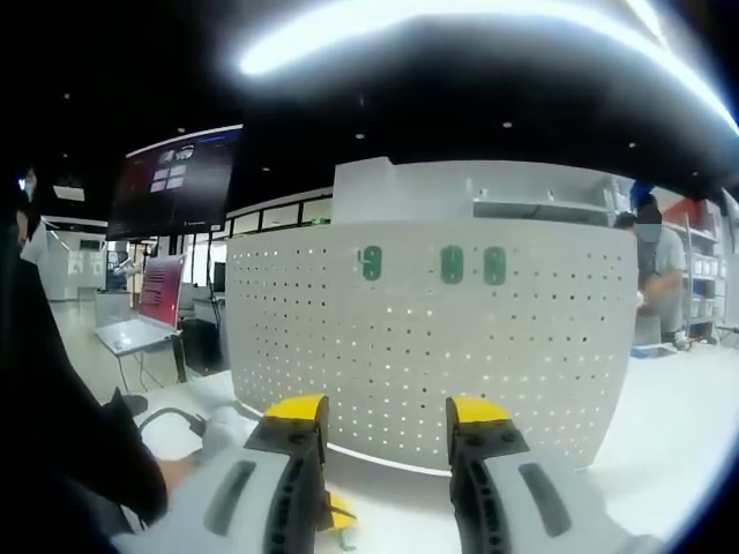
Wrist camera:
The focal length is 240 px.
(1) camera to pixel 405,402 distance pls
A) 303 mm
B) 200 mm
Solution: A)
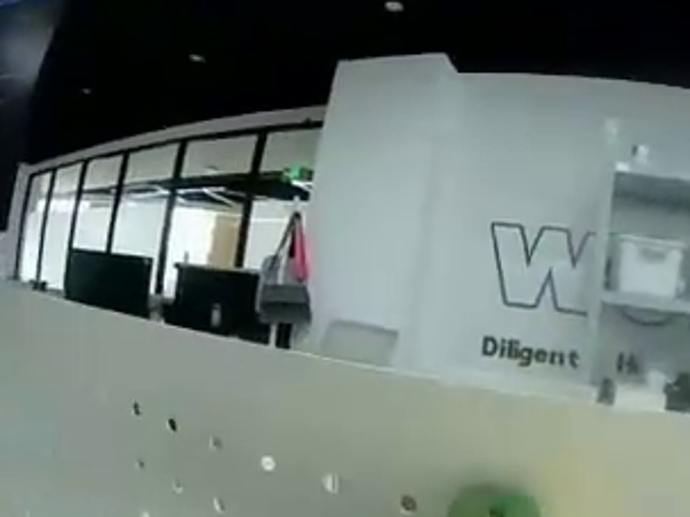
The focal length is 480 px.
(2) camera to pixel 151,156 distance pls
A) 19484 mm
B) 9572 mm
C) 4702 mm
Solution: C)
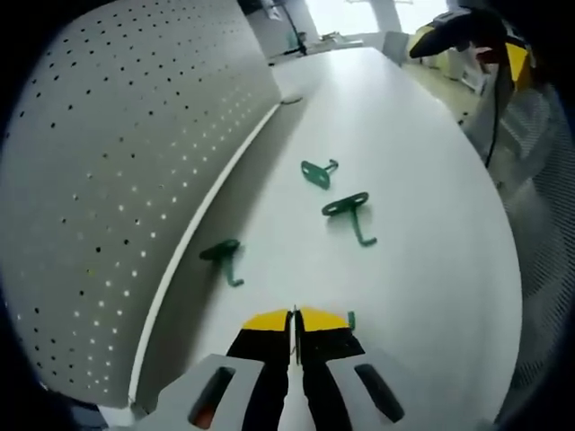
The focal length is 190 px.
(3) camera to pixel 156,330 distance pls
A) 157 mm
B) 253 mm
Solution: A)
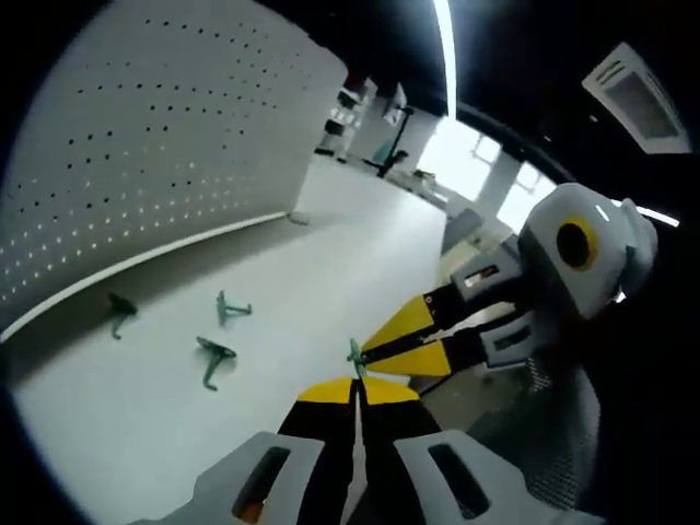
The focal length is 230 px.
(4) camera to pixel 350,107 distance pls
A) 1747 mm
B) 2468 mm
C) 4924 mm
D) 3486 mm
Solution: D)
